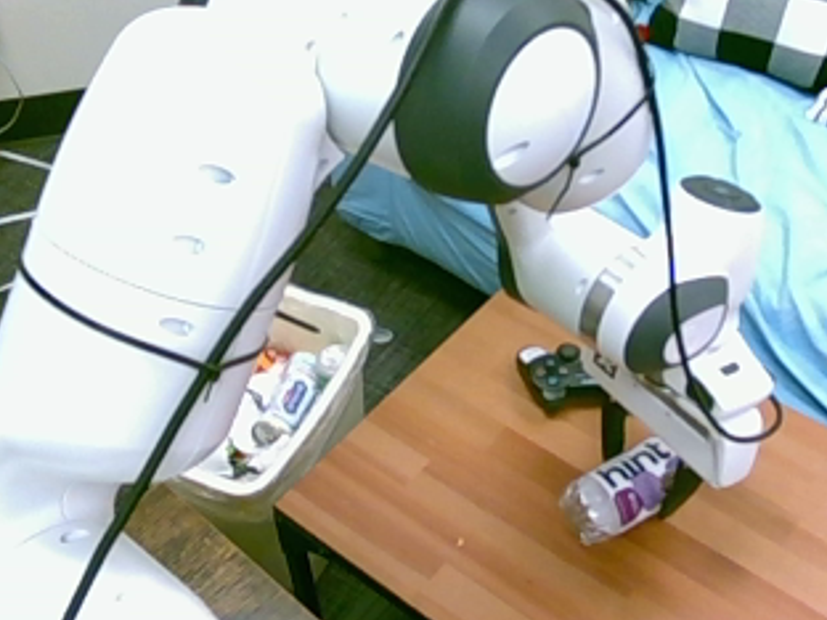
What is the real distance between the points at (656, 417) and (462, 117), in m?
0.603
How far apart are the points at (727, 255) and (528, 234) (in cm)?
15.9
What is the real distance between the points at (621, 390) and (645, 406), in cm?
3.4
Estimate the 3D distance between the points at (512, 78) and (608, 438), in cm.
69.1
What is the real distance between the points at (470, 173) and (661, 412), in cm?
57.8
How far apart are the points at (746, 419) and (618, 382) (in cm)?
14.3
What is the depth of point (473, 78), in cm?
40.2
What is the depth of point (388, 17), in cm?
42.6
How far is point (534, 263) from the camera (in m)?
0.822
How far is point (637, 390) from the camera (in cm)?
96.6
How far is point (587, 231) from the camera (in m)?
0.818
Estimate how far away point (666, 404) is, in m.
0.934
